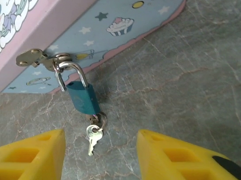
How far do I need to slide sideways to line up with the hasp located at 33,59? Approximately 4 centimetres to the left.
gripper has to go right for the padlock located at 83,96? no
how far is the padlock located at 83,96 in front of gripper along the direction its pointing About 4 centimetres along the axis.
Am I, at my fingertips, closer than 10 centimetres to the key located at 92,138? yes
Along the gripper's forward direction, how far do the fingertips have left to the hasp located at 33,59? Roughly 3 centimetres ahead of the tips.
